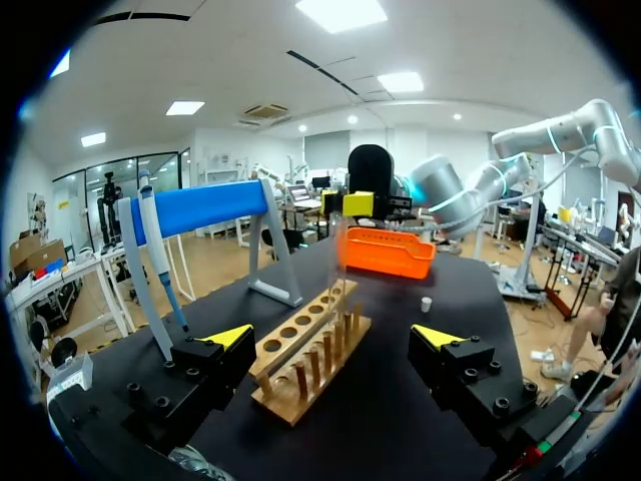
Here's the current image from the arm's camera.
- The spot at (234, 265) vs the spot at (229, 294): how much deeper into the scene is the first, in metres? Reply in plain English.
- Close to 2.20 metres.
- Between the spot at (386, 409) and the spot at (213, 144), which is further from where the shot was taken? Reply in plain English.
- The spot at (213, 144) is the farther one.
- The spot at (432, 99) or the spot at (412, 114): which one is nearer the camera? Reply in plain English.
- Pretty sure it's the spot at (432, 99).
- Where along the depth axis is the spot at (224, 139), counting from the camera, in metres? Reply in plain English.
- The camera is 4.07 metres from the spot at (224, 139).
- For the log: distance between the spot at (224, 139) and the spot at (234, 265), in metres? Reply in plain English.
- roughly 3.37 metres
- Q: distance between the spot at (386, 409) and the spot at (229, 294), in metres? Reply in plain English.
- Best guess: 0.44 metres.
